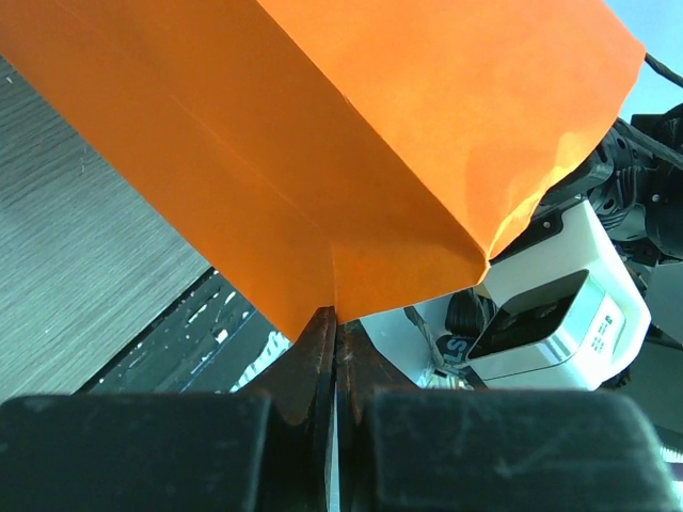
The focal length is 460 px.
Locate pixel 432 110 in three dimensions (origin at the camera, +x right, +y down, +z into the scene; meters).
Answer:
(0.021, -0.034, 0.107)

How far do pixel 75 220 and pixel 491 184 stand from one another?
0.256m

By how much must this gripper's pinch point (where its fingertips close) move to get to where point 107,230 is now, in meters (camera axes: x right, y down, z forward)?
(-0.147, -0.035, 0.143)

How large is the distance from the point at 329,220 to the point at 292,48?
0.043m

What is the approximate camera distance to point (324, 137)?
10.8 cm

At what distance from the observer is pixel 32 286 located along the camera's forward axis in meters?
0.263

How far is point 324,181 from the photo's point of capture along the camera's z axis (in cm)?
11.6

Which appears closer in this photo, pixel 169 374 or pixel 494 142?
pixel 494 142

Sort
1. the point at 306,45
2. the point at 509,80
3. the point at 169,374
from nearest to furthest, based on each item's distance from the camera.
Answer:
the point at 306,45 < the point at 509,80 < the point at 169,374

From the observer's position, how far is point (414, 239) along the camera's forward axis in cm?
11.3

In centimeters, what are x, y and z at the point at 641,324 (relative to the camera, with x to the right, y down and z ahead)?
(10.4, 2.4, 15.8)

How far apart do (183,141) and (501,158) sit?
87mm

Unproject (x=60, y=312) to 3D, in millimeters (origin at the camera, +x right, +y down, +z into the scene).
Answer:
(-171, 34, 278)

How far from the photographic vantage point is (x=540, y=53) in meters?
0.127

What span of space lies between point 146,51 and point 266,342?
0.351 m

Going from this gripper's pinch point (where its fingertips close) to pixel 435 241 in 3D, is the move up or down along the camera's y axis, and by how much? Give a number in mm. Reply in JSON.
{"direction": "up", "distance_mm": 22}

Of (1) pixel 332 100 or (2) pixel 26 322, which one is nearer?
(1) pixel 332 100

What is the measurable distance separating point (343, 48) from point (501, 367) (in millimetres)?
118

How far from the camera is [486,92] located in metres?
0.115

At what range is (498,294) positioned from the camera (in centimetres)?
19.1

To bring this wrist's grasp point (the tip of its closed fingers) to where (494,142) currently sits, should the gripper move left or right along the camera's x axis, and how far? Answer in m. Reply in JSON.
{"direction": "right", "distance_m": 0.040}

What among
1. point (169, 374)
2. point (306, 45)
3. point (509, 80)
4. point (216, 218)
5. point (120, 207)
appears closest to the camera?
point (306, 45)

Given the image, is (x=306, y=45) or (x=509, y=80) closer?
(x=306, y=45)

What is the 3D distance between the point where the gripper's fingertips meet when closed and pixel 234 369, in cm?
28.9

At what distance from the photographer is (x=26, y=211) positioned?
25.2cm

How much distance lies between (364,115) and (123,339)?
28.2 centimetres

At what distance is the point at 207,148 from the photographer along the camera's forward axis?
0.129m
